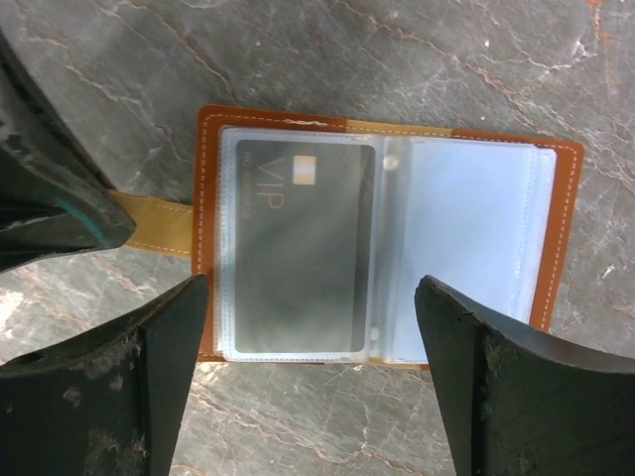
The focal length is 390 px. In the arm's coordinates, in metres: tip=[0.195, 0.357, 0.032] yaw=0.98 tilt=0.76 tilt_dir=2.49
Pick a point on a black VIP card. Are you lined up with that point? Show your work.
Black VIP card: at (305, 192)
Spot straight below the gripper: (309, 278)
Gap right in the image ≈ -0.001 m
Gap up in the image ≈ 0.035 m
Image right, in the arm's axes = (cos(yaw), sin(yaw)) = (cos(0.98), sin(0.98)) = (0.557, 0.830)
Image up, in the arm's axes = (-sin(yaw), cos(yaw)) = (-0.830, 0.557)
Move = gap right × image right + gap up × image up = -0.001 × (0.557, 0.830) + 0.035 × (-0.830, 0.557) = (-0.030, 0.019) m
New position = tip + move = (0.195, 0.357) + (-0.030, 0.019) = (0.165, 0.376) m
Distance to move = √((-0.030)² + 0.019²) = 0.036 m
Lined up (within 0.02 m)? 0.036 ≥ 0.02, so no
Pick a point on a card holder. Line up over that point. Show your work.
Card holder: at (333, 222)
Spot straight below the gripper: (309, 278)
Gap right in the image ≈ 0.010 m
Gap up in the image ≈ 0.023 m
Image right, in the arm's axes = (cos(yaw), sin(yaw)) = (cos(0.98), sin(0.98)) = (0.557, 0.830)
Image up, in the arm's axes = (-sin(yaw), cos(yaw)) = (-0.830, 0.557)
Move = gap right × image right + gap up × image up = 0.010 × (0.557, 0.830) + 0.023 × (-0.830, 0.557) = (-0.014, 0.021) m
New position = tip + move = (0.195, 0.357) + (-0.014, 0.021) = (0.181, 0.378) m
Distance to move = √((-0.014)² + 0.021²) = 0.025 m
Lined up before the move (within 0.02 m)? 0.025 ≥ 0.02, so no
